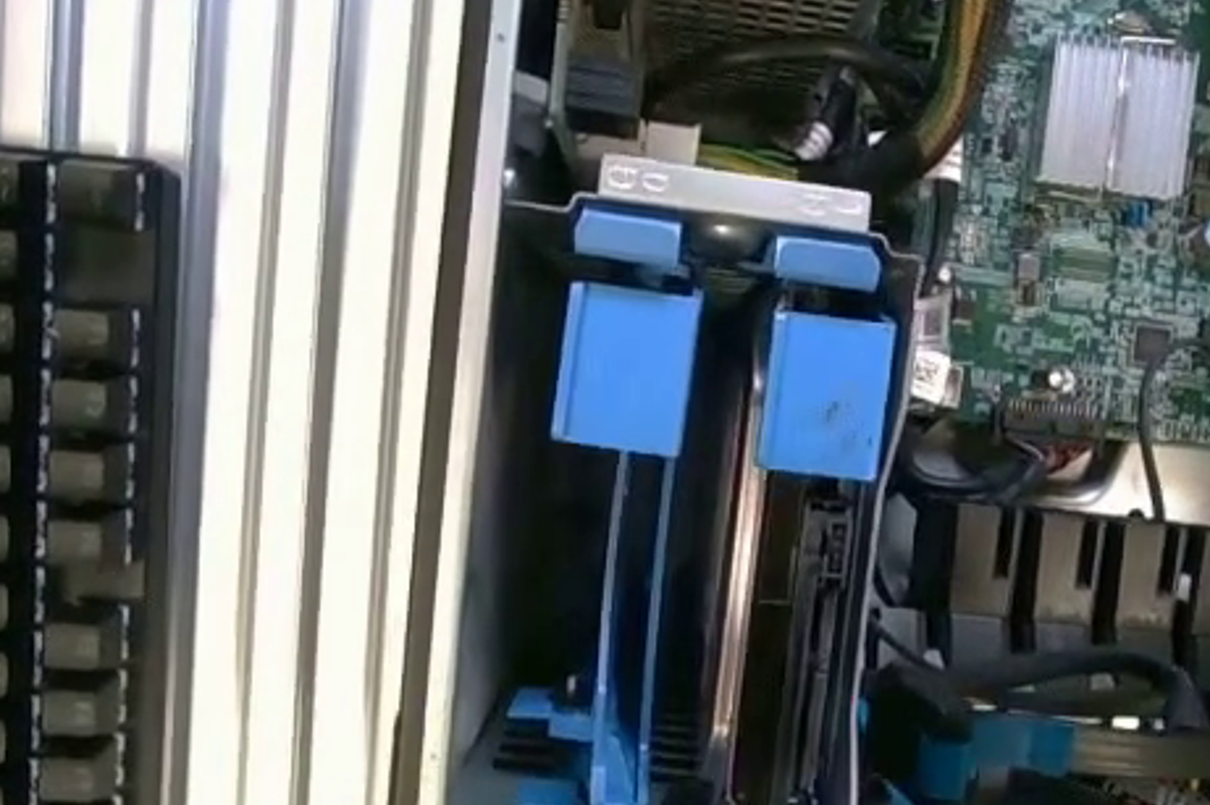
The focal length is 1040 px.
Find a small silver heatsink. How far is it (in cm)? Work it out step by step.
Location: (1122, 93)
Endpoints: (1109, 189), (1126, 40)
Span in the image = sqrt((1126 - 1109)^2 + (189 - 40)^2) = 150 px
Actual span ≈ 4.4 cm
Distance from the camera = focal length * actual span / span in the image = 1040 * 4.4 / 150 = 30.5 cm
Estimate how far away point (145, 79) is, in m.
0.307
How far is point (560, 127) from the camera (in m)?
0.182
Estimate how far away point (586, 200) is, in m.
0.168
